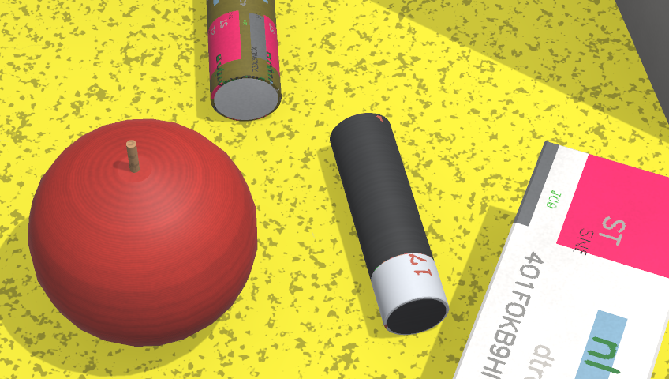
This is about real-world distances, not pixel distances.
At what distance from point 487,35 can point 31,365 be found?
0.18 m

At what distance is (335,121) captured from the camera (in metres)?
0.51

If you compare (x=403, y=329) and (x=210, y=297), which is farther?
(x=403, y=329)

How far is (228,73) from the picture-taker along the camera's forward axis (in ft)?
1.62

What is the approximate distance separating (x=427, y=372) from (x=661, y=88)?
120mm

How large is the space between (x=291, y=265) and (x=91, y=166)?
0.07m

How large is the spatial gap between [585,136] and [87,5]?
0.16m

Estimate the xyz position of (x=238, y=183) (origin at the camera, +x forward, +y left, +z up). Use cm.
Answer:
(44.1, 2.5, 0.2)

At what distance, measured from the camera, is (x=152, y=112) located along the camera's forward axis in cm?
51.0

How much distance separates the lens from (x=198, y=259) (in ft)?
1.40

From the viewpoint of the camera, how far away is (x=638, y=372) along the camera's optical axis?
0.41 meters

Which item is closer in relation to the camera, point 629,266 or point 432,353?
point 629,266

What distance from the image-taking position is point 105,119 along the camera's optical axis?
509 mm

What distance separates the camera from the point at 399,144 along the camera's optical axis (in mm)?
504

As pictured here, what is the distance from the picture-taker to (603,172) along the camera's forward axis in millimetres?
450

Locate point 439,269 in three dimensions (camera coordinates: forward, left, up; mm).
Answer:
(477, -29, -23)
